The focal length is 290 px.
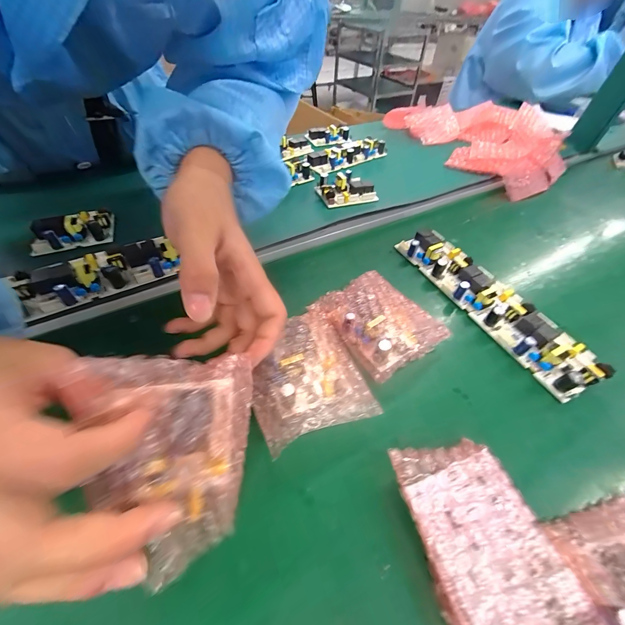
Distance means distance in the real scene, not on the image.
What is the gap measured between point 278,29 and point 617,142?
39.90 inches

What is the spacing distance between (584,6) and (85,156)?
57.51 inches

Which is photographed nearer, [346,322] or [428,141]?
[346,322]

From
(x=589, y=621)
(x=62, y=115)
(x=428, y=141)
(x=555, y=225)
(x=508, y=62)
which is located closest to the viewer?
(x=589, y=621)

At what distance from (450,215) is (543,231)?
0.445 feet

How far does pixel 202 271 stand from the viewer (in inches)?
6.56

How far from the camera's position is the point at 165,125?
0.20 metres

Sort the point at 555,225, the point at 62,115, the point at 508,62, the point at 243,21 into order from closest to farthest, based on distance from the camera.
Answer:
the point at 243,21, the point at 62,115, the point at 555,225, the point at 508,62

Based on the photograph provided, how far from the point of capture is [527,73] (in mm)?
782

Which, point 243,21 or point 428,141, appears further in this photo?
point 428,141

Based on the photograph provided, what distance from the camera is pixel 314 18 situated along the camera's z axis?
289 mm

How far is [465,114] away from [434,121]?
0.383 feet

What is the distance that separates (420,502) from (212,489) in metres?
0.13

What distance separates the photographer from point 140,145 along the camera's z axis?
212 millimetres

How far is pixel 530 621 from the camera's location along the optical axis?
0.15 metres

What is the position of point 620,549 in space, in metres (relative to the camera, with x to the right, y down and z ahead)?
(0.184, 0.142, 0.173)

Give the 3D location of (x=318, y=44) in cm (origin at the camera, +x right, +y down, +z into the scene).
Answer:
(0.6, -28.7, 30.9)

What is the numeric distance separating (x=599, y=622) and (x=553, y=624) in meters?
0.03

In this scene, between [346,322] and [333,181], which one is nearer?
[346,322]

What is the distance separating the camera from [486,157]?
0.51m

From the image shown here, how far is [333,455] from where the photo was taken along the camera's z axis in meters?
0.21

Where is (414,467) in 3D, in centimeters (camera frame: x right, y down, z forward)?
(6.6, 10.0, 18.7)

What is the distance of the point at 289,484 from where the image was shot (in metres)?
0.20
